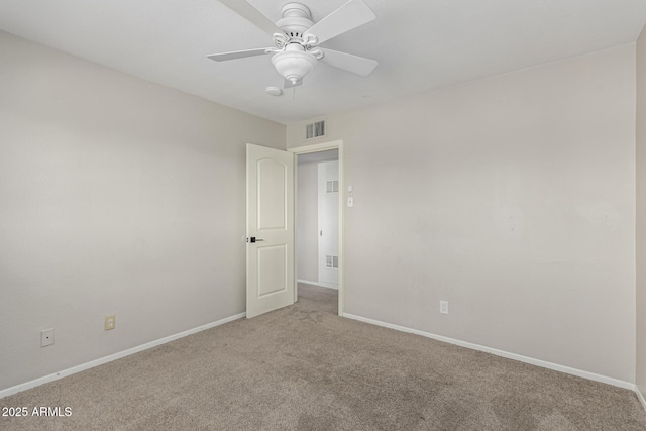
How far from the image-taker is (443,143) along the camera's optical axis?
3.07 meters

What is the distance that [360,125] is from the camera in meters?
3.64

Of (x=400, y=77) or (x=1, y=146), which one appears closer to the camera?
(x=1, y=146)

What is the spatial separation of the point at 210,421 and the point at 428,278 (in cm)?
222

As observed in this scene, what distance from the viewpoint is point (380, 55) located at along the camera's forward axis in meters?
2.40

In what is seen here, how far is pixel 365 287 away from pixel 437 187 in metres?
1.37

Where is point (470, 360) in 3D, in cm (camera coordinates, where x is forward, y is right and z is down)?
(265, 124, 122)

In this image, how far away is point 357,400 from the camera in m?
2.09

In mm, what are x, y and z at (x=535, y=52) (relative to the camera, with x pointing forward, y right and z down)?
(2395, 1608, -1230)

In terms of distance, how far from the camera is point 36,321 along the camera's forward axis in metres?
2.29

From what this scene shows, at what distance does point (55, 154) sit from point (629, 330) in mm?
4374

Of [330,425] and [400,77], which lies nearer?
[330,425]

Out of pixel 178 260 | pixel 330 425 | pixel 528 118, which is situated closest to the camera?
pixel 330 425

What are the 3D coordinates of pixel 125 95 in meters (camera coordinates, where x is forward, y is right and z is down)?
(2.75, -1.72, -1.04)

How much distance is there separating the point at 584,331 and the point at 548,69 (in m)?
2.07

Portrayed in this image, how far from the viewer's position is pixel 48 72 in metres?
2.33

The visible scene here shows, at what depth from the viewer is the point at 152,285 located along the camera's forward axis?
2945 mm

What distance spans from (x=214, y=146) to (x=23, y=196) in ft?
5.48

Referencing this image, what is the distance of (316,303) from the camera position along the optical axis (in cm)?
439

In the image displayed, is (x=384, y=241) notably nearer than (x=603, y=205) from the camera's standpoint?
No

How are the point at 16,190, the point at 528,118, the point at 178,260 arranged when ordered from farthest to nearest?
the point at 178,260 > the point at 528,118 > the point at 16,190

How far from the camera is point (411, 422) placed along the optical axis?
1.87 meters

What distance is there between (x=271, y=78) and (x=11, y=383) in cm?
298
